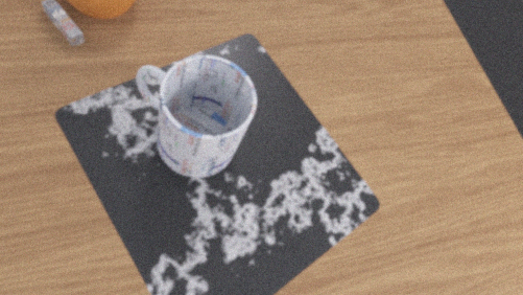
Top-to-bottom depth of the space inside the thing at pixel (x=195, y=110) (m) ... 0.108
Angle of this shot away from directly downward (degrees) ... 27
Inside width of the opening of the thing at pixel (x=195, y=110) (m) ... 0.090
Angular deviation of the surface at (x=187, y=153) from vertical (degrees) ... 0
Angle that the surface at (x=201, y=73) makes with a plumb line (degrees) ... 0
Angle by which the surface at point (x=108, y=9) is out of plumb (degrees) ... 17
